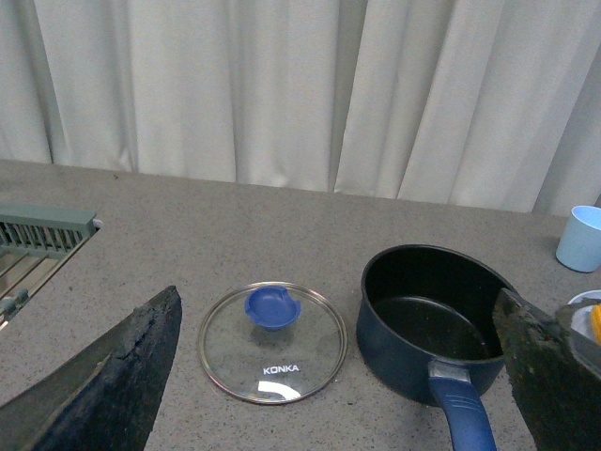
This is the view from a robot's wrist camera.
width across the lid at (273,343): 0.166 meters.
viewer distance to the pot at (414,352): 0.325 meters.
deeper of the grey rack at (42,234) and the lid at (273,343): The grey rack.
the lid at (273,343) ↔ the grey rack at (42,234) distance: 0.466 meters.
